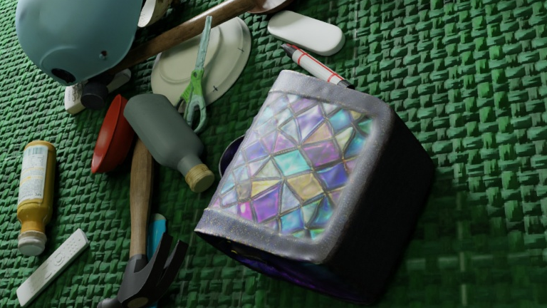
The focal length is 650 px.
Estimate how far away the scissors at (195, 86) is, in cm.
92.7
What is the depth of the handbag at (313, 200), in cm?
69.8
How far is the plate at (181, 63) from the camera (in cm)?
99.6
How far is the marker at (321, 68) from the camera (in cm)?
85.3
